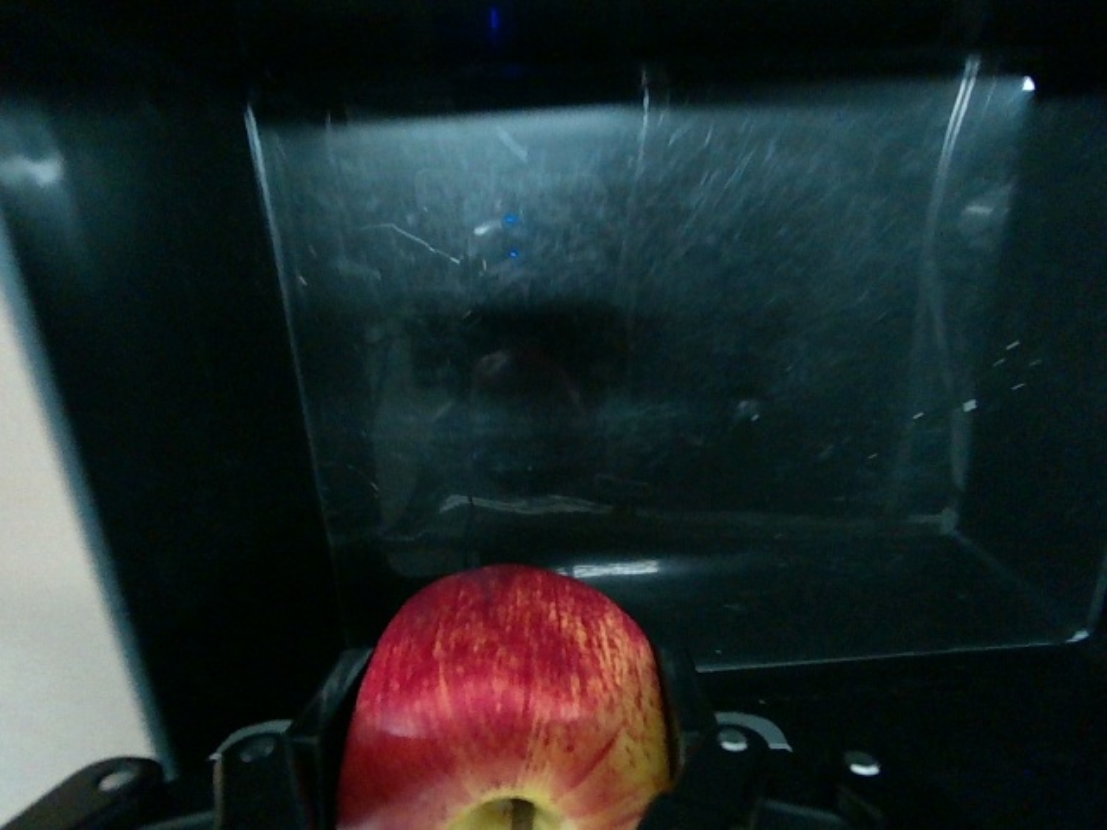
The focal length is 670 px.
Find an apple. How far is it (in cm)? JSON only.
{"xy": [509, 713], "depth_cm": 11.5}
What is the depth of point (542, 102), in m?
0.20
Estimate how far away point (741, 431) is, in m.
0.23
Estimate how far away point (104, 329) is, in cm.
13.2
